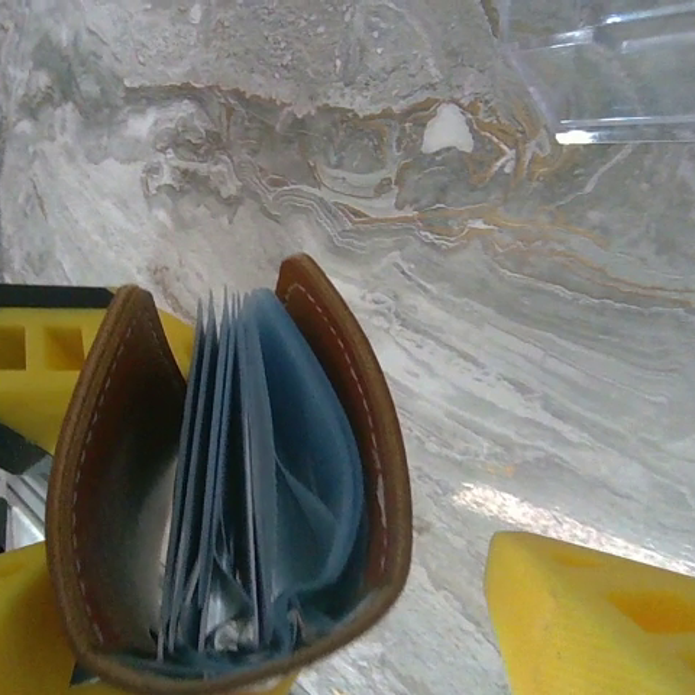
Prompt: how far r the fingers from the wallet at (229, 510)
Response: ~2.0 cm.

